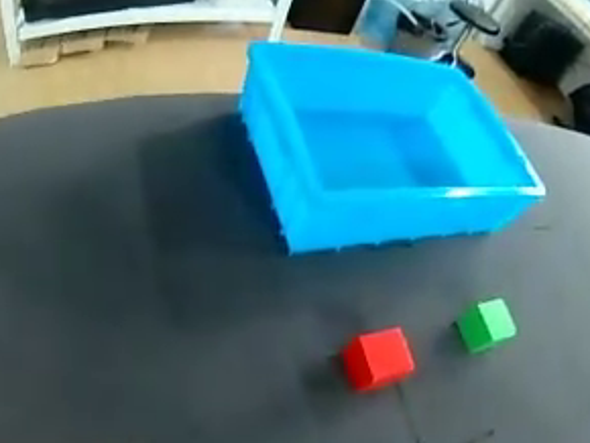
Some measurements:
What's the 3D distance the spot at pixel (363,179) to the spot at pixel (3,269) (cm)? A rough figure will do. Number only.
29
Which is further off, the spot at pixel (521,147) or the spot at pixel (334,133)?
spot at pixel (521,147)
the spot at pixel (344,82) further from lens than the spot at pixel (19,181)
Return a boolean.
true
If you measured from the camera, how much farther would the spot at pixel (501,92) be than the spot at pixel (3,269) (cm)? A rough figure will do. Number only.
195
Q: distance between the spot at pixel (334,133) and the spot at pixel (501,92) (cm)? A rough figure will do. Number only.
224
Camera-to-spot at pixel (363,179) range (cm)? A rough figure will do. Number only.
36
